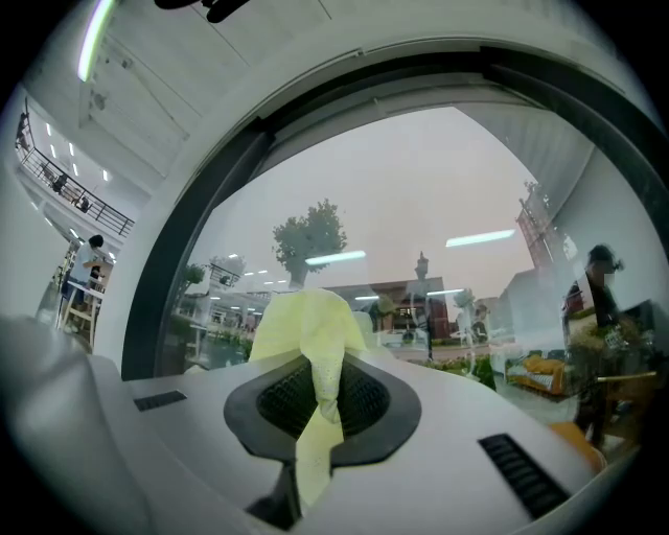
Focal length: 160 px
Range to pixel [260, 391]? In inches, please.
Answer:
2.4 in
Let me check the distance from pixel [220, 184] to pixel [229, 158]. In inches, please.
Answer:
7.6 in
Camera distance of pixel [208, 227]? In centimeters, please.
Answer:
55.3 cm
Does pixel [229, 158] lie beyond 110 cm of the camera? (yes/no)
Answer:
no
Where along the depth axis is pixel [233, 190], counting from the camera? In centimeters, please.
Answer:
71.1 cm
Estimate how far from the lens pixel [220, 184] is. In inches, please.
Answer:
25.1 in
